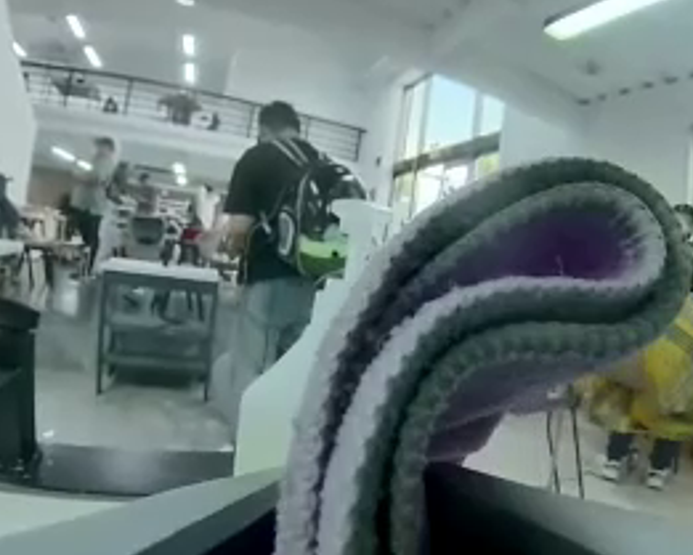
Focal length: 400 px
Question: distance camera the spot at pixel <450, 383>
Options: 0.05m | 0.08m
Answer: 0.08m

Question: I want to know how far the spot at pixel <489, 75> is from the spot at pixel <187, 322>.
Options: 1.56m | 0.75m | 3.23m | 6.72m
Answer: 3.23m

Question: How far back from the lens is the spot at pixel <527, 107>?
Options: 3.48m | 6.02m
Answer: 3.48m

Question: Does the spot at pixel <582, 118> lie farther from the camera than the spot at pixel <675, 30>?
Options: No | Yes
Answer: Yes

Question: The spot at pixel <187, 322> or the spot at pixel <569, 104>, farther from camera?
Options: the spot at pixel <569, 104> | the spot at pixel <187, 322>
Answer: the spot at pixel <569, 104>

